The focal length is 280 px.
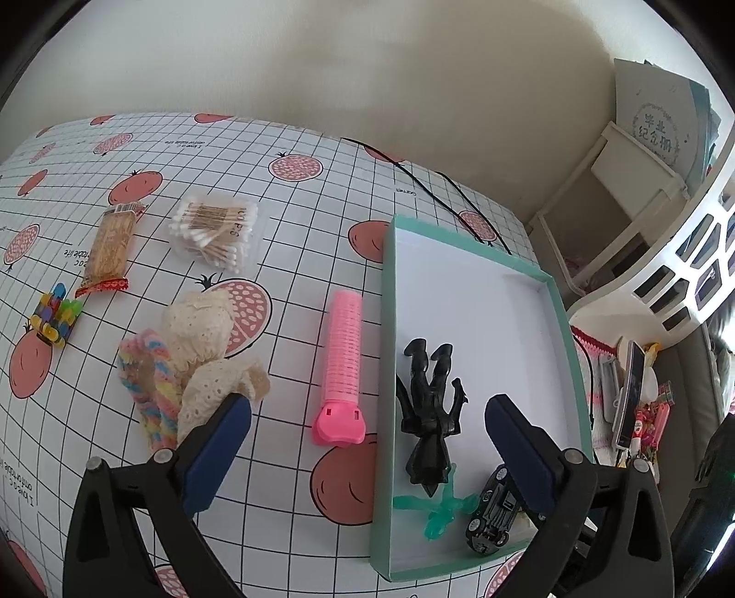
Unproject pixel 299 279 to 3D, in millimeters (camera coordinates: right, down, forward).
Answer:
(-55, -30, 226)

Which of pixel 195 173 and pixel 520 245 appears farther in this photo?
pixel 520 245

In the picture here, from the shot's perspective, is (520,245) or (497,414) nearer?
(497,414)

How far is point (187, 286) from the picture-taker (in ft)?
0.62

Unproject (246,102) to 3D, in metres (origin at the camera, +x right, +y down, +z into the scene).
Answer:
(-0.219, -0.390, 0.372)

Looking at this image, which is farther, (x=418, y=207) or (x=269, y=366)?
(x=418, y=207)

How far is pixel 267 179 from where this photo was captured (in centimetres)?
27.8

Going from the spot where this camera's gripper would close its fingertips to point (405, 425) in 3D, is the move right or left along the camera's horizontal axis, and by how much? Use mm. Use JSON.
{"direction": "right", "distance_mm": 25}

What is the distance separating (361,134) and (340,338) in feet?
1.39

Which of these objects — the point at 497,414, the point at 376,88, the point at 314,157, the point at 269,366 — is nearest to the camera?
the point at 497,414

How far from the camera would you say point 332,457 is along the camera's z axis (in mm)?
165

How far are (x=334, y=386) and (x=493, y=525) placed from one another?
150 mm

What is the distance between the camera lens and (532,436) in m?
0.07

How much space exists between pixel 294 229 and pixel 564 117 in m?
0.52

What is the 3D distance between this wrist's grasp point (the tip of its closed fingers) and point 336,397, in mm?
37

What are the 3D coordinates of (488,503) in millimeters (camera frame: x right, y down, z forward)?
(85, 130, 151)

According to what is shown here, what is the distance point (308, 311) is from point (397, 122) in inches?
15.87

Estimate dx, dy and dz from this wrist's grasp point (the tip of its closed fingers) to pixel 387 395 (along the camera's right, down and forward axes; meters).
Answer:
(0.014, 0.017, 0.047)

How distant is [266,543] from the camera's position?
0.401 ft

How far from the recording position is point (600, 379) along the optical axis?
1.063 feet

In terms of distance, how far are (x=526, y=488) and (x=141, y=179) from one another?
16.21 inches

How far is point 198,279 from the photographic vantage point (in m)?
0.19

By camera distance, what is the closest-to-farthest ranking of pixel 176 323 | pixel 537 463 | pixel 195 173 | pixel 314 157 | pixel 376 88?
pixel 537 463 → pixel 176 323 → pixel 195 173 → pixel 314 157 → pixel 376 88

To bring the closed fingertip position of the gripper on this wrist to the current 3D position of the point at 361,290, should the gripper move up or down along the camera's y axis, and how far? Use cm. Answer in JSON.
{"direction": "up", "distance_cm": 5.7}

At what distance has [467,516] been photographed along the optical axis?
0.16 m

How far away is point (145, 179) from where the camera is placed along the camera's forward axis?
224mm

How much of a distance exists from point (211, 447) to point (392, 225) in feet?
0.77
